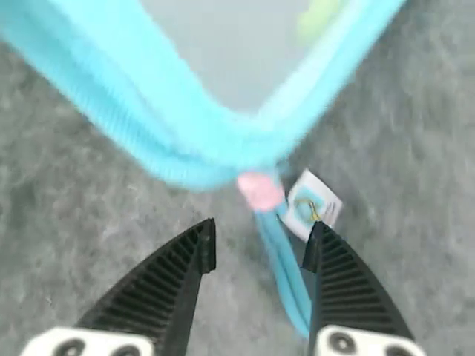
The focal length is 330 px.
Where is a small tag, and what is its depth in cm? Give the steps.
Position in the image: (312, 202)
Endpoints: (290, 229), (328, 188)
Apparent span = √((328 − 290)² + (229 − 188)²) = 56 px
Physical span ≈ 2.8 cm
Depth = focal length × physical span ÷ apparent span = 330 × 2.8 ÷ 56 = 16.5 cm
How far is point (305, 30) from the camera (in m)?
0.159
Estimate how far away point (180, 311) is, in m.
0.092
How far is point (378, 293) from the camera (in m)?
0.094
